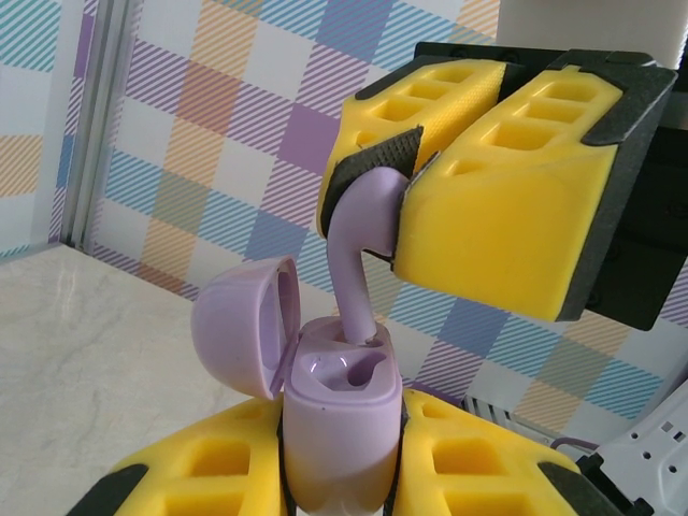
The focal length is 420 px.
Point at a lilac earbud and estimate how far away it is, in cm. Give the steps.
Location: (359, 237)
Opposite edges: (343, 331), (375, 168)
Size in pixels = √((375 - 343)² + (331 - 168)²) = 166 px
True size ≈ 3.1 cm
Depth = focal length · true size / size in pixels = 420 · 3.1 / 166 = 7.8 cm
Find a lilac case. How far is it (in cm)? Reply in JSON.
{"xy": [339, 429], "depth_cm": 6.1}
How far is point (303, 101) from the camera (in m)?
0.64
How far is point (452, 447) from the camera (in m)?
0.07
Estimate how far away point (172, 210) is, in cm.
71.6
